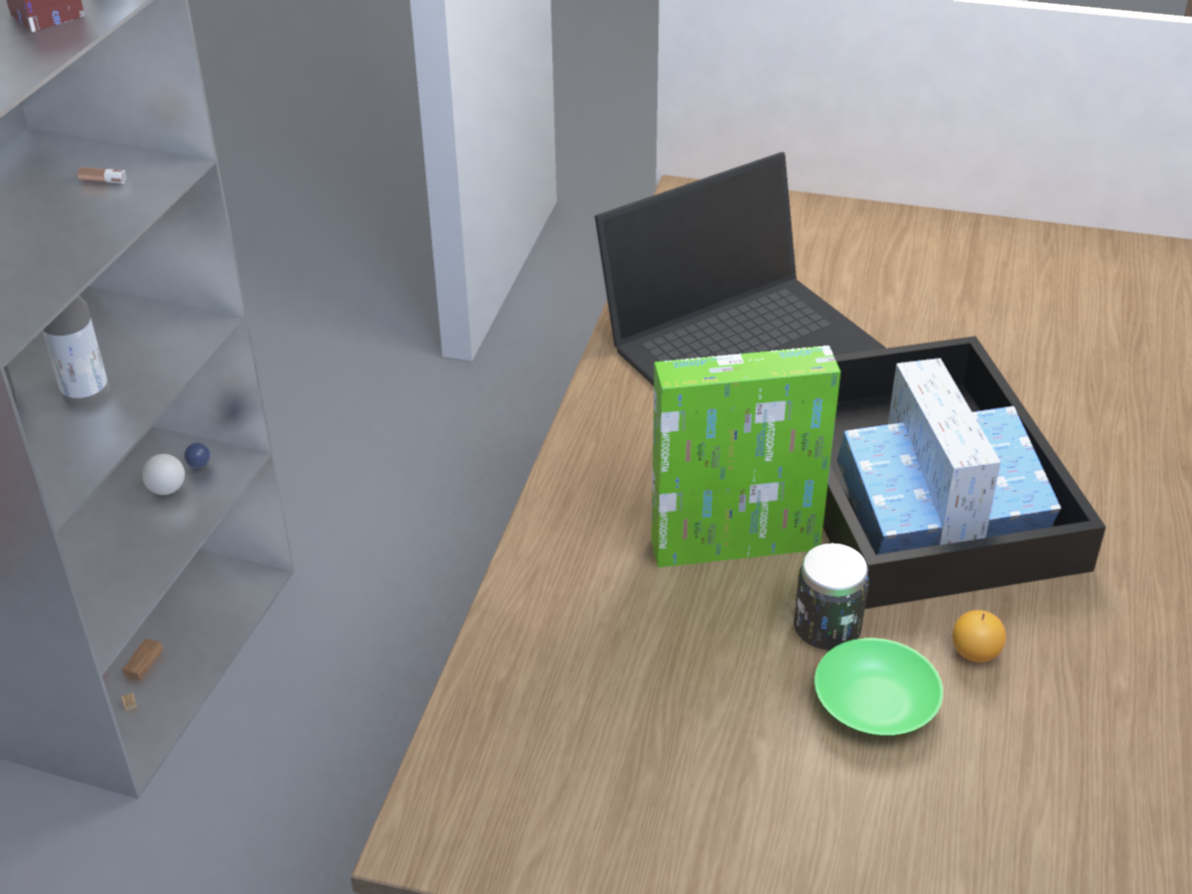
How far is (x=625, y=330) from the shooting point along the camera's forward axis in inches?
88.82

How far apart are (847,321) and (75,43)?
1.130 m

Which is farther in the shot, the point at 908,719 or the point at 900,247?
the point at 900,247

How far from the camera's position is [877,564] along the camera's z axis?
1.821 meters

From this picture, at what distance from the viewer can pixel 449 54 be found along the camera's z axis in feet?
9.340

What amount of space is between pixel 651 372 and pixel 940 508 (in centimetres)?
50.4

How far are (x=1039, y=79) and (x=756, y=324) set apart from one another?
0.591m

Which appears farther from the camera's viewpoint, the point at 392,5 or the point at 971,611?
the point at 392,5

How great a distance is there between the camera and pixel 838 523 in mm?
1909

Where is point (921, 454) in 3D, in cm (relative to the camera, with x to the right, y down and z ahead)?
(40.3, 0.9, 192.6)

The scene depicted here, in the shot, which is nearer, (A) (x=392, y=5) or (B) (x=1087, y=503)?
(B) (x=1087, y=503)

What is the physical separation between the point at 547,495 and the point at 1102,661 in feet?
2.340

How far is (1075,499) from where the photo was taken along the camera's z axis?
1904mm

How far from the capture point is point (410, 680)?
2.613m

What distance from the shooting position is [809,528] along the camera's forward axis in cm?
191.8

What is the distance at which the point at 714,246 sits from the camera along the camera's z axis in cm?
228.9

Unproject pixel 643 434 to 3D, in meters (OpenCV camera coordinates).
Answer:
(0.064, -0.017, 2.124)
